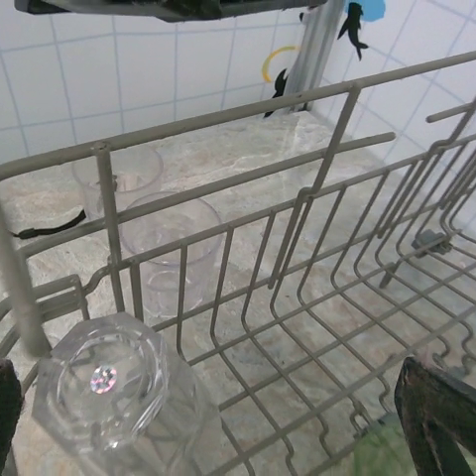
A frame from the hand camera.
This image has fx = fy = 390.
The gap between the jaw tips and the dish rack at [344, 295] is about 0.33 meters.
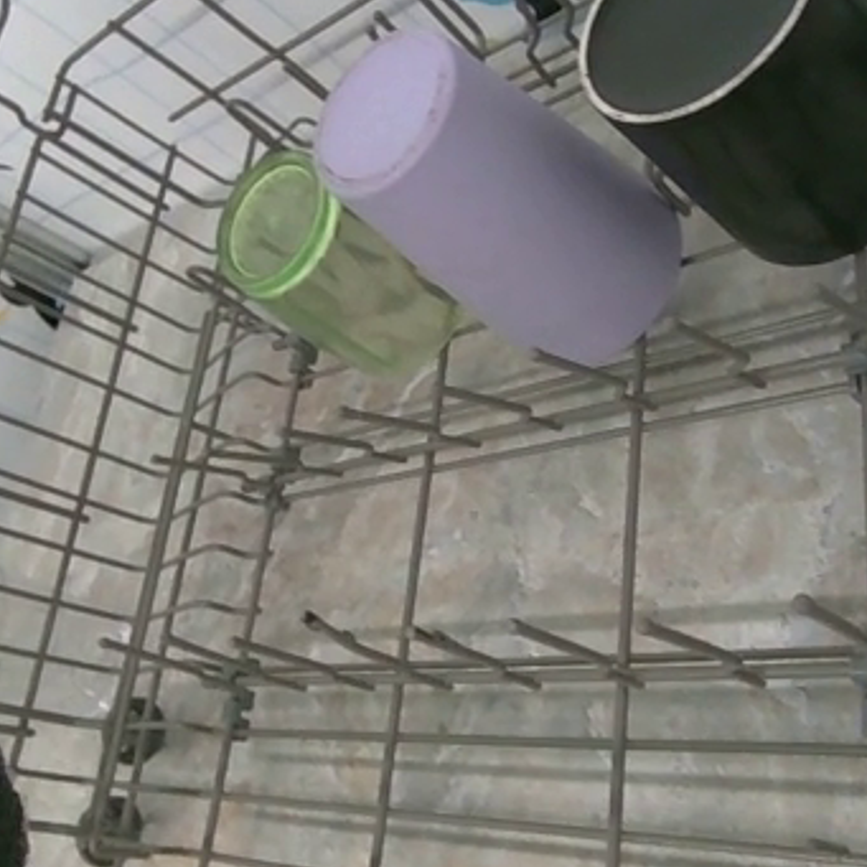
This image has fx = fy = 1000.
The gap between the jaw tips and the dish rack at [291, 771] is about 0.42 meters.
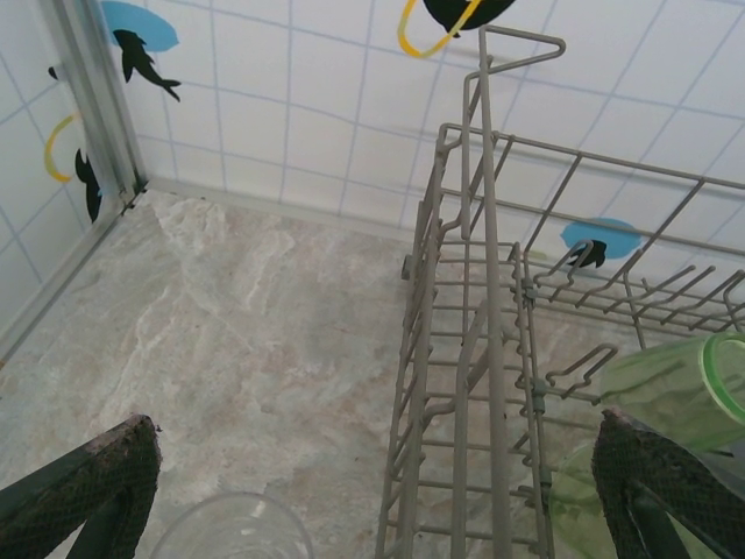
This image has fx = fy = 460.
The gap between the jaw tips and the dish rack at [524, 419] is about 0.33 meters.
